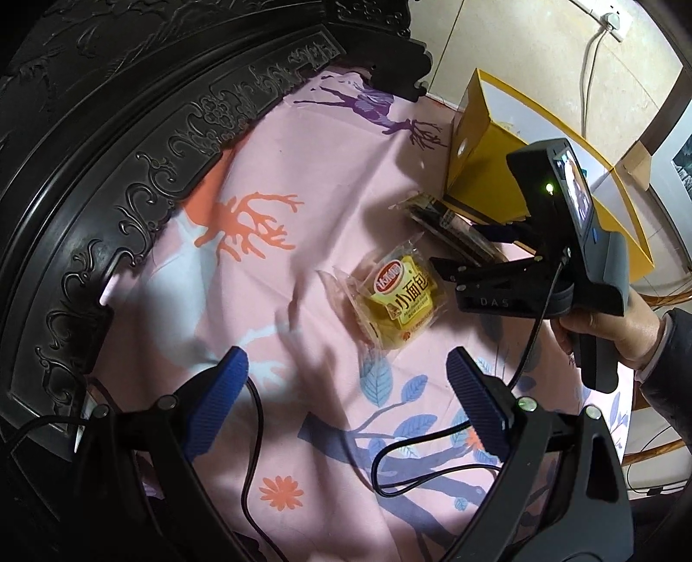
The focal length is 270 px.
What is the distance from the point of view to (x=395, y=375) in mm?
195

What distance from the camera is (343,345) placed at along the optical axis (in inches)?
7.64

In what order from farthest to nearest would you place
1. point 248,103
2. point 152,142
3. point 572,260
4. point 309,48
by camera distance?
point 309,48, point 248,103, point 152,142, point 572,260

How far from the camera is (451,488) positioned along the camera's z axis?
0.156m

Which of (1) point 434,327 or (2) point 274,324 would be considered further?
(1) point 434,327

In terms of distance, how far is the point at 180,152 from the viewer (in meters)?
0.163

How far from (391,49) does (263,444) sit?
1.761 ft

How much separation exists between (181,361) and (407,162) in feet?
1.027

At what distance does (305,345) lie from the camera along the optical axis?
0.185 m

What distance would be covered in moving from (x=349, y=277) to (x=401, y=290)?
48 millimetres

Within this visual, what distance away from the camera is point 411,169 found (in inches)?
11.59

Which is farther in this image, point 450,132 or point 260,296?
point 450,132

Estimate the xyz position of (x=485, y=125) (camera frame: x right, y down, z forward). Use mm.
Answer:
(124, -132, 184)

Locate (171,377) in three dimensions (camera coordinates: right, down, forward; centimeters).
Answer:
(-13.2, 7.8, 16.0)

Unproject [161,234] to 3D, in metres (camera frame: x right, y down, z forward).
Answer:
(-0.170, -0.037, 0.200)

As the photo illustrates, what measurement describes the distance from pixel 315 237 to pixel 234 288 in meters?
0.085

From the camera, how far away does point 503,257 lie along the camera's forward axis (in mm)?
232

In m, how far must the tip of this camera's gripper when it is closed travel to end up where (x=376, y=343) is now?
0.067

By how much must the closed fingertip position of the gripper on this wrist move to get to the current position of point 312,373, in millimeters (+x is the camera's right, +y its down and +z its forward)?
(-24, 36, 50)

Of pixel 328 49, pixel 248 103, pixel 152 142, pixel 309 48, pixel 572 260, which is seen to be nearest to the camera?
pixel 572 260

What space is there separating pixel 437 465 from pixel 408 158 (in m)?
0.329

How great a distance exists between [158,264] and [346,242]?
169 mm

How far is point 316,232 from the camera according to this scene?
23.9 cm

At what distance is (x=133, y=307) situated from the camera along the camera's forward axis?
17.6 centimetres

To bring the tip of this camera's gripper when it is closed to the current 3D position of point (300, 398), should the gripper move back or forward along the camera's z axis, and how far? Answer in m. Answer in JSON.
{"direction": "forward", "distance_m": 0.043}

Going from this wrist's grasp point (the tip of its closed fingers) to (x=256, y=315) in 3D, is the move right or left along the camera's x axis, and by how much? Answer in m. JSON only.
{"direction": "left", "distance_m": 0.067}

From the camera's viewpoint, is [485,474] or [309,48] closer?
[485,474]
